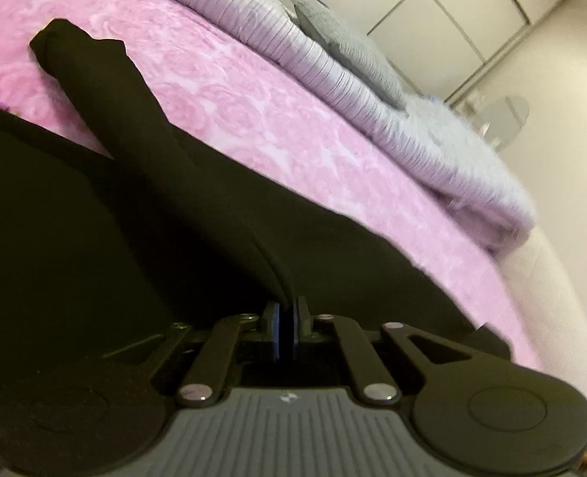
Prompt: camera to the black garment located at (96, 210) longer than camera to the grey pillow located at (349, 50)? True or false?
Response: false

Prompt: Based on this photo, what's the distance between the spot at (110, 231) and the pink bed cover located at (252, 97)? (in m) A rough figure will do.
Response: roughly 0.41 m

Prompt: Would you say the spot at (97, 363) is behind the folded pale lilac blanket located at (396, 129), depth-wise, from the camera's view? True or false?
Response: false

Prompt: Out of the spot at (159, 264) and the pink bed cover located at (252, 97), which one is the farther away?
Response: the pink bed cover located at (252, 97)

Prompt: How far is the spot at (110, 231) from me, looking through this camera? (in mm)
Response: roughly 155 mm

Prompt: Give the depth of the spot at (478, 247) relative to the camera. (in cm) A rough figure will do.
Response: roughly 110 cm

